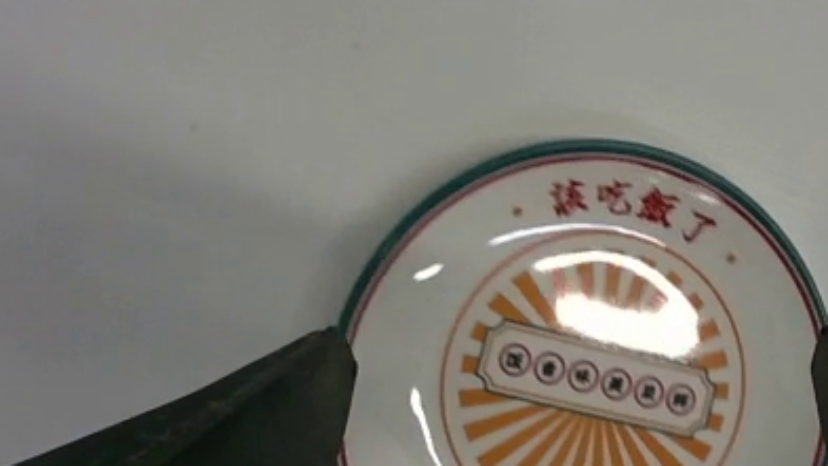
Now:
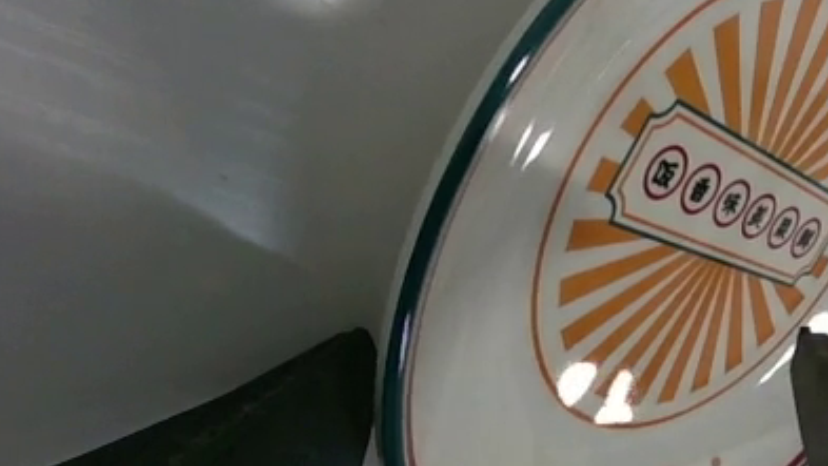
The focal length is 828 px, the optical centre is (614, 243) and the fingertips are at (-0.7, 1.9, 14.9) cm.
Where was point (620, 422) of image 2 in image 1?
out of view
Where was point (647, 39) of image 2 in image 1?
[465, 291]
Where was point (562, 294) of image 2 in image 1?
[468, 435]
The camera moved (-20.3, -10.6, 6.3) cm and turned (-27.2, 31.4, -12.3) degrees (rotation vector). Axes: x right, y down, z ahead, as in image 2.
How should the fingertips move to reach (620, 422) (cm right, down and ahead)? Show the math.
Match in image 1: out of view, so can't triangulate
Depth: about 21.3 cm
Right of the camera = (x - centre x) * depth / focal length = (620 - 614) * 21.3 / 828 = 0.2 cm
Down from the camera = (y - centre y) * depth / focal length = (422 - 243) * 21.3 / 828 = 4.6 cm
Offset = (right, down, depth) - fingertips = (0.2, 4.6, 21.3) - (-0.7, 1.9, 14.9) = (0.9, 2.7, 6.4) cm
Would the fingertips close on that exact spot? no
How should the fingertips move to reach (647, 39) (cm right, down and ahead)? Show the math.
Match in image 1: (465, 291)
Lens distortion: small
Corrected for the turn = (465, 291) rotated by (27.2, -31.4, 12.3) degrees = (-146, -310)
Parallax in x = -146 - 647 = -793 px
Pixels from centre = -146 - 614 = -760 px
Depth = (focal length * move right - pixels from centre * move ahead) / parallax = (828 * (-20.3) - (-760) * 6.3) / (-793) = (-16808.4 - (-4788)) / (-793) = -12020.4 / (-793) = 15.2 cm
Right of the camera = (x - centre x) * depth / focal length = (647 - 614) * 15.2 / 828 = 0.6 cm
Down from the camera = (y - centre y) * depth / focal length = (39 - 243) * 15.2 / 828 = -3.7 cm
Offset = (right, down, depth) - fingertips = (0.6, -3.7, 15.2) - (-0.7, 1.9, 14.9) = (1.3, -5.6, 0.3) cm
Would the fingertips close on that exact spot? no
